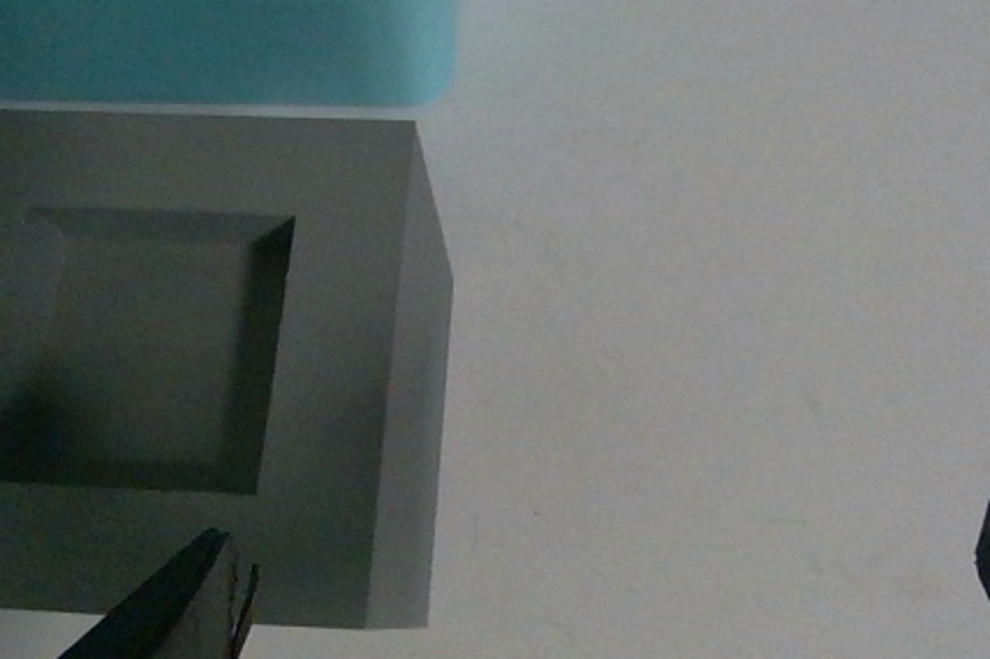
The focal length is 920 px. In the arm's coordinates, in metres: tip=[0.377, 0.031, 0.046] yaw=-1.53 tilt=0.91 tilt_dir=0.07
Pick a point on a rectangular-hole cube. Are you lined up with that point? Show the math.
Rectangular-hole cube: pixel (149, 371)
Spot straight below the gripper: (549, 630)
Gap right in the image ≈ -0.074 m
Gap up in the image ≈ 0.040 m
Image right, in the arm's axes = (cos(yaw), sin(yaw)) = (cos(-1.53), sin(-1.53)) = (0.041, -0.999)
Image up, in the arm's axes = (-sin(yaw), cos(yaw)) = (0.999, 0.041)
Move = gap right · image right + gap up · image up = -0.074 · (0.041, -0.999) + 0.040 · (0.999, 0.041) = (0.037, 0.076) m
New position = tip + move = (0.377, 0.031) + (0.037, 0.076) = (0.414, 0.107) m
Distance to move = √(0.037² + 0.076²) = 0.085 m
Lined up (within 0.02 m)? 0.085 ≥ 0.02, so no
